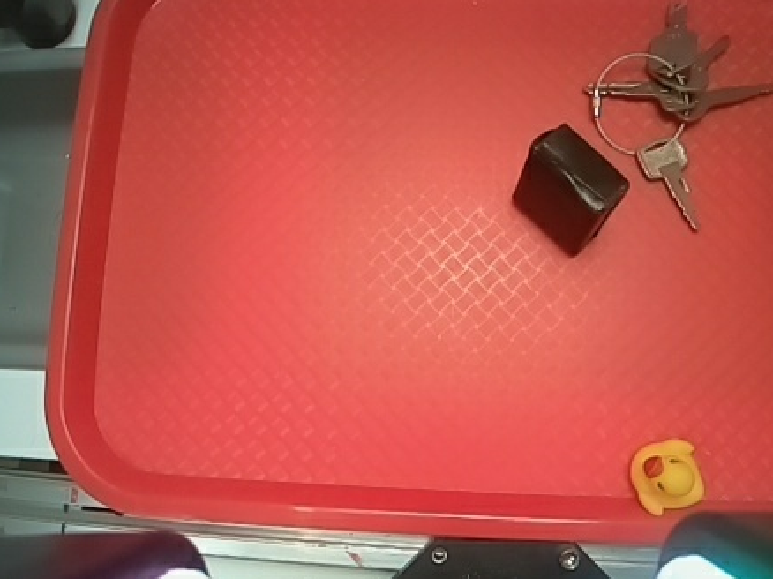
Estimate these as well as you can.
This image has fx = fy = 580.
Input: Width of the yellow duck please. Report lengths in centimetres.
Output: 3.5cm or so.
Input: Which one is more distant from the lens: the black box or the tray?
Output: The tray is further away.
